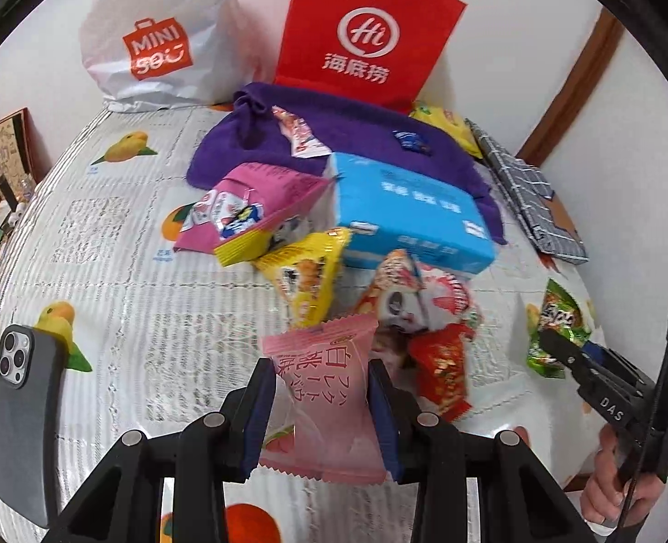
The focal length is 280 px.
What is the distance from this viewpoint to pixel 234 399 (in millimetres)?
84

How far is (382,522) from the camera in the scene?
5.02 inches

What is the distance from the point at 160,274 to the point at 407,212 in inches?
7.49

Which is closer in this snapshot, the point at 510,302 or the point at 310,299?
the point at 310,299

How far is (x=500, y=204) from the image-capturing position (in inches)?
16.04

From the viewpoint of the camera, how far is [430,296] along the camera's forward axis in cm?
19.9

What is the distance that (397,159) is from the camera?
363 millimetres

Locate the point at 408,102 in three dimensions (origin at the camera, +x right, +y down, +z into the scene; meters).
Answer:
(0.123, -0.275, 0.386)

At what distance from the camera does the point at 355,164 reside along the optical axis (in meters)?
0.22

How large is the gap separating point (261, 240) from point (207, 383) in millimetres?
97

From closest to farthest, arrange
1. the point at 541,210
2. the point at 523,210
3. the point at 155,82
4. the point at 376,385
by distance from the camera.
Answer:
the point at 376,385 → the point at 155,82 → the point at 523,210 → the point at 541,210

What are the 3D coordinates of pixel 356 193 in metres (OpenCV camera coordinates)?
(0.017, -0.056, 0.199)

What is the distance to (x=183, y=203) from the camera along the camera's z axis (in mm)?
221

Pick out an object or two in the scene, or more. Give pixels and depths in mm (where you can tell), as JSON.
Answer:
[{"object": "grey phone", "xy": [22, 417]}, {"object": "pink peach snack packet", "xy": [325, 403], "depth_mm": 104}, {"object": "long pink sweet", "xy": [300, 135], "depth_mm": 296}, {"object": "white Miniso bag", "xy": [160, 45]}]

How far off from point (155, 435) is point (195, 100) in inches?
16.00

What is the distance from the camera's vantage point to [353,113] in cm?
38.7

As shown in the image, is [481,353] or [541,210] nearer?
[481,353]

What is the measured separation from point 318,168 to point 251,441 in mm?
232
